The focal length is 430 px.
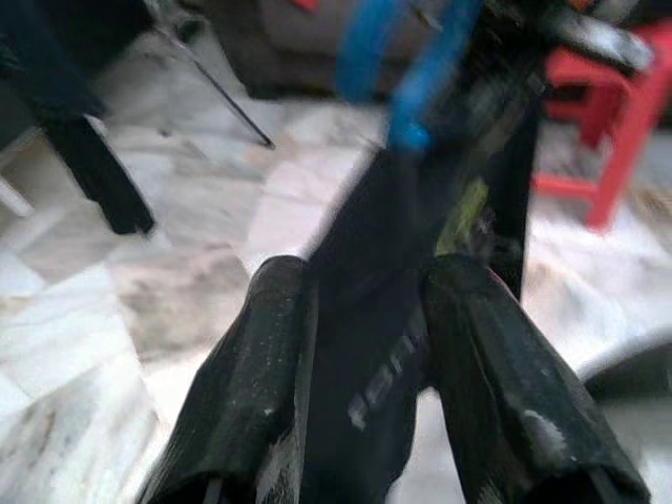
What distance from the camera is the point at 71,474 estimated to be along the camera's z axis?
833 mm

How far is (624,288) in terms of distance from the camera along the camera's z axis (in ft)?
3.13

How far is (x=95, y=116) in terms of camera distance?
0.91 meters

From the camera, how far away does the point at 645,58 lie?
0.17 metres

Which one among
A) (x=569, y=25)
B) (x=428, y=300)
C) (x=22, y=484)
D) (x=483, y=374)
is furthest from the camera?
(x=22, y=484)

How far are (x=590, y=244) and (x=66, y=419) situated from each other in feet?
4.18

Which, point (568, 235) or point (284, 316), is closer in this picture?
point (284, 316)

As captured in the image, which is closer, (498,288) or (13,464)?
(498,288)

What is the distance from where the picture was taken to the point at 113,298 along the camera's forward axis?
3.524ft

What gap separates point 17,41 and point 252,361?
1.04m

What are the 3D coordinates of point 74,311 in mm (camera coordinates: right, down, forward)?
(-682, 157, 1065)

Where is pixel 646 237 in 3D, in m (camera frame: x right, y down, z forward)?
(0.753, -0.029, 1.032)

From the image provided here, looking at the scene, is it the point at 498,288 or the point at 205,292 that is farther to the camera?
the point at 205,292

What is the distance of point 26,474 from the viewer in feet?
2.77

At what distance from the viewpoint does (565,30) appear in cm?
17.2

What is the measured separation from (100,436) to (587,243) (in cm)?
119.8

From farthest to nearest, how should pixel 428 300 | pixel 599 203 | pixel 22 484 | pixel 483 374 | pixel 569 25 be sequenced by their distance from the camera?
pixel 599 203
pixel 22 484
pixel 569 25
pixel 428 300
pixel 483 374

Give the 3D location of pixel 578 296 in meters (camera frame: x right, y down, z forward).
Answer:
(0.540, 0.107, 0.955)

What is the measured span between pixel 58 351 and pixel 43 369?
47mm

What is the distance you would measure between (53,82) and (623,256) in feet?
4.34

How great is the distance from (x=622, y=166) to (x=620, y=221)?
8.49 inches

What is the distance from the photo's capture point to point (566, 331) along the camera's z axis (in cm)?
91.0

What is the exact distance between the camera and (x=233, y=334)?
0.07 meters
